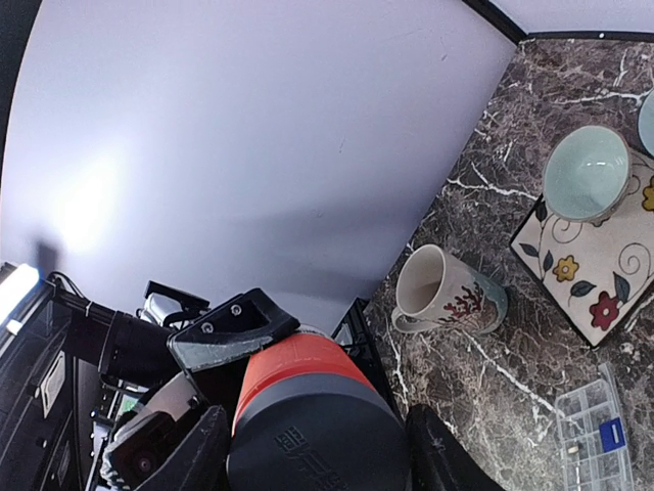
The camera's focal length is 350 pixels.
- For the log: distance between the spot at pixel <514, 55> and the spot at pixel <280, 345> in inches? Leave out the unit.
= 28.8
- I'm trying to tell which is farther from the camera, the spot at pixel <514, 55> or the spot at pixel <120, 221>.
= spot at pixel <120, 221>
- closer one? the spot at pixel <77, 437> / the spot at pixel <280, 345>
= spot at pixel <280, 345>
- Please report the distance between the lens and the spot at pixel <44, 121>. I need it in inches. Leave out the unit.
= 21.7
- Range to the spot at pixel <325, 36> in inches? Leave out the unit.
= 22.5
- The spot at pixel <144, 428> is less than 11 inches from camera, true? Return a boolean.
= True
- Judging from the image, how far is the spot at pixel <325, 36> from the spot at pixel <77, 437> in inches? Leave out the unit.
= 247.0
